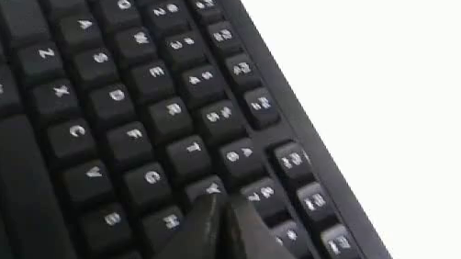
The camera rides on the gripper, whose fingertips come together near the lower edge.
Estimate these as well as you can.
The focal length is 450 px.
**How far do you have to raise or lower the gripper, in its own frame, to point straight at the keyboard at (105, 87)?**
Up: 24mm.

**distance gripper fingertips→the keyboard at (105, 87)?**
92mm.

